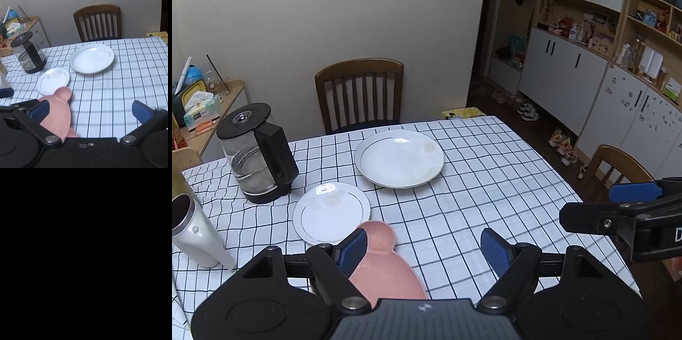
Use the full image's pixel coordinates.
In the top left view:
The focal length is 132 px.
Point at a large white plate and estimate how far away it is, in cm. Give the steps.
Position in the image: (92, 58)
Edge pixels: (69, 58), (114, 58)
Size in the image = 114 - 69 = 45 px
Actual size ≈ 20.2 cm
Distance from the camera = focal length * actual size / size in the image = 132 * 20.2 / 45 = 59.3 cm
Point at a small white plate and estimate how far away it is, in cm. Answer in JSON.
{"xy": [53, 80], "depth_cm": 56.0}
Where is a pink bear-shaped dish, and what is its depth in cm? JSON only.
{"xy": [59, 109], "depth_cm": 44.4}
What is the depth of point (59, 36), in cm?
140.2
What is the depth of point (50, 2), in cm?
112.2
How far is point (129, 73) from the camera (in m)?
0.509
